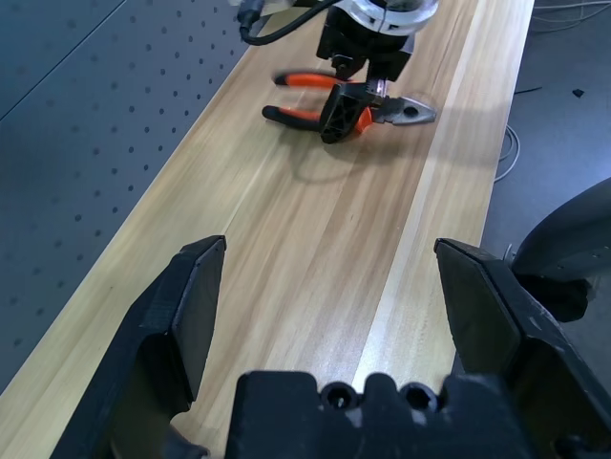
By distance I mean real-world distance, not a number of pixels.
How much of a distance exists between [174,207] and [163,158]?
5.9 centimetres

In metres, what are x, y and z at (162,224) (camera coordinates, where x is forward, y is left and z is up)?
(0.329, 0.123, 0.006)

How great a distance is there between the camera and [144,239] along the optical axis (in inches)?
12.77

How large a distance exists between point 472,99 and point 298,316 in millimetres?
242

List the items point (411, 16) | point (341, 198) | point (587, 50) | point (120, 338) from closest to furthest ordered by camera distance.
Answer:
point (120, 338) → point (411, 16) → point (341, 198) → point (587, 50)

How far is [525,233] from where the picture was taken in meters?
0.88

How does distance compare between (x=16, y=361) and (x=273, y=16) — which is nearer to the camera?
(x=16, y=361)

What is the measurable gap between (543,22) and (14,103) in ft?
4.95

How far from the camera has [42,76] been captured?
248 millimetres

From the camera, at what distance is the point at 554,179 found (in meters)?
0.94

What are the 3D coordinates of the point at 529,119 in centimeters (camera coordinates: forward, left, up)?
(104.3, -62.7, 31.1)

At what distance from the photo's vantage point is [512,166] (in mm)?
976

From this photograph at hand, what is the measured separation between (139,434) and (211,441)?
0.587 feet

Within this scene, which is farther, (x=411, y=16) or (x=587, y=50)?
(x=587, y=50)

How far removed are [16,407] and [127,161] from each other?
0.20m

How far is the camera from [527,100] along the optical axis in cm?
107.7

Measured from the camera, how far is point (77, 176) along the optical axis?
0.29 meters

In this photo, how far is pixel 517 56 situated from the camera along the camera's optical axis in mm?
348

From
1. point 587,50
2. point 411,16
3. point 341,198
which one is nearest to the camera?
point 411,16

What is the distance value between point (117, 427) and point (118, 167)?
295 millimetres

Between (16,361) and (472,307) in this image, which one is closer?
(472,307)

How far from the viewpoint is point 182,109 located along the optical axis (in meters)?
0.37

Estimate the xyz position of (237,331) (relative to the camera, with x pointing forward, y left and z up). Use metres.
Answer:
(0.262, 0.047, -0.070)
